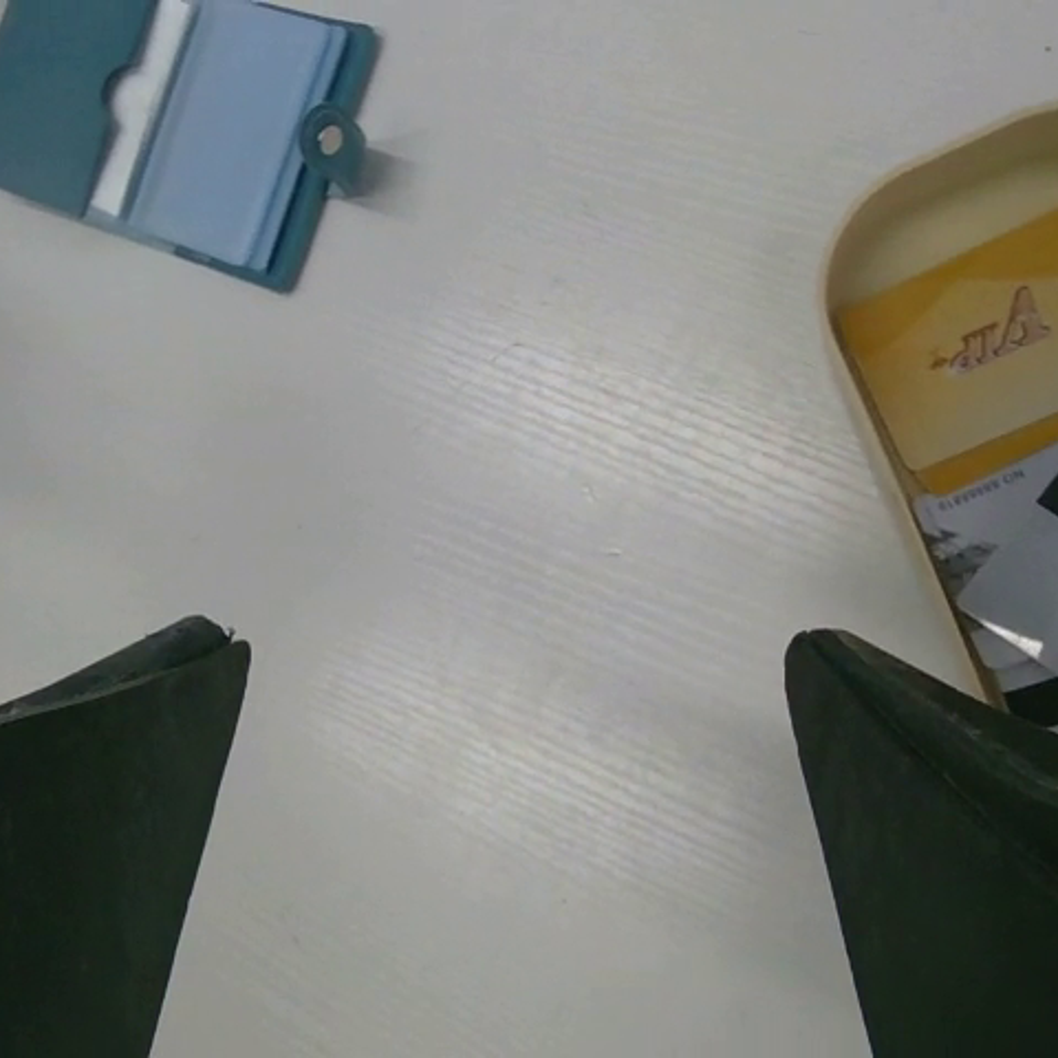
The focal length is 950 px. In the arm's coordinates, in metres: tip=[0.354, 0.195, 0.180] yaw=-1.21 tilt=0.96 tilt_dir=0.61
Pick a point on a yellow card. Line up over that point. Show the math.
Yellow card: at (1050, 329)
Going straight down, the gripper lands at: (689, 603)
Error right in the picture ≈ 0.106 m
Error up in the picture ≈ 0.081 m
Picture right, in the arm's axes = (cos(yaw), sin(yaw)) = (cos(-1.21), sin(-1.21)) = (0.353, -0.936)
Picture up, in the arm's axes = (-sin(yaw), cos(yaw)) = (0.936, 0.353)
Move = error right × picture right + error up × picture up = 0.106 × (0.353, -0.936) + 0.081 × (0.936, 0.353) = (0.113, -0.071) m
New position = tip + move = (0.354, 0.195) + (0.113, -0.071) = (0.467, 0.124) m
Length of the move = √(0.113² + (-0.071)²) = 0.133 m
Lined up to begin with (within 0.02 m)? 0.133 ≥ 0.02, so no
